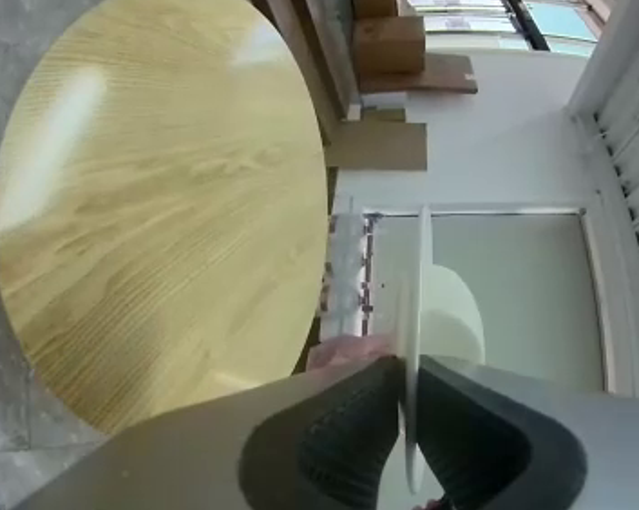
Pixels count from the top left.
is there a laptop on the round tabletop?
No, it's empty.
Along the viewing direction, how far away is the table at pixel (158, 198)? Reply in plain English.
The table at pixel (158, 198) has a depth from the camera of 0.8 feet.
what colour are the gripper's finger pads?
Black
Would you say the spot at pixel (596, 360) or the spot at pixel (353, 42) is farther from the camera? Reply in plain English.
As for the spot at pixel (596, 360) and the spot at pixel (353, 42), the farther away is the spot at pixel (353, 42).
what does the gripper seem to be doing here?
It seems to be holding or moving a thin white plate-like object near a round wooden table.
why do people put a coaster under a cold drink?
It catches the condensation so the surface underneath doesn't get water marks.
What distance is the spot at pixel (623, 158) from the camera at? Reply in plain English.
The z-distance from the camera to the spot at pixel (623, 158) is 4.3 feet.
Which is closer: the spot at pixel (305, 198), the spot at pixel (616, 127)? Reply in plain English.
Depth-wise, of the spot at pixel (305, 198) and the spot at pixel (616, 127), the nearer is the spot at pixel (305, 198).
